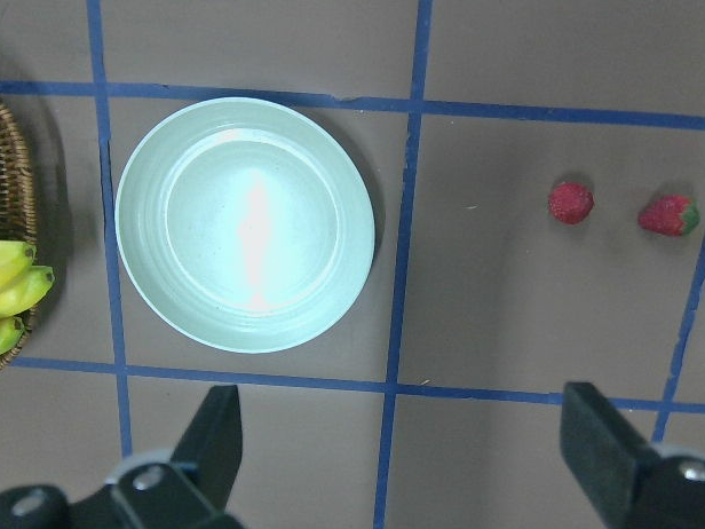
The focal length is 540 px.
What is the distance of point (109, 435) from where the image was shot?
49.0 cm

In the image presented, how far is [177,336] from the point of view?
45.7 centimetres

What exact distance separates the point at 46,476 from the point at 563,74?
0.568 meters

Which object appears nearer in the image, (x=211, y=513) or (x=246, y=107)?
(x=211, y=513)

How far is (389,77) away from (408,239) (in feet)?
0.403

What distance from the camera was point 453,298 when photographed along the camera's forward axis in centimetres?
43.6

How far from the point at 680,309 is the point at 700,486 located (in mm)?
395

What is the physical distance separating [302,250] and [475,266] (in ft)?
0.453

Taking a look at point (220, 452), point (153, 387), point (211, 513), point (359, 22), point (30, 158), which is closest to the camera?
point (211, 513)

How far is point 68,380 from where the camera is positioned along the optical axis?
0.475 m

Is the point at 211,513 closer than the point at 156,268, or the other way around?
the point at 211,513

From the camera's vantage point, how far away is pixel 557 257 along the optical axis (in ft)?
1.383

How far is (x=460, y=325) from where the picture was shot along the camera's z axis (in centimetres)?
44.2

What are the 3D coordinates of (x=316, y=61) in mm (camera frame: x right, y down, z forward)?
(-26, -147, 388)

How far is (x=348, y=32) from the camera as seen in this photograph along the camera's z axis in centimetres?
38.1

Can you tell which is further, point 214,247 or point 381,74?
point 214,247

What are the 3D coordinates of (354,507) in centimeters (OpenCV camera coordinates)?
(0.2, 22.8, 50.2)

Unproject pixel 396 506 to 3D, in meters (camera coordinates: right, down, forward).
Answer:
(0.041, 0.226, 0.499)

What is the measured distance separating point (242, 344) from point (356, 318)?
3.73 inches

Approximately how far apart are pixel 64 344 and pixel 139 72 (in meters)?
0.239

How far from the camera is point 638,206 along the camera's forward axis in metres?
0.408

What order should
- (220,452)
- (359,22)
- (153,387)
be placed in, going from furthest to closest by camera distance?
1. (153,387)
2. (359,22)
3. (220,452)

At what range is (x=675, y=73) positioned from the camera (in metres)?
0.379
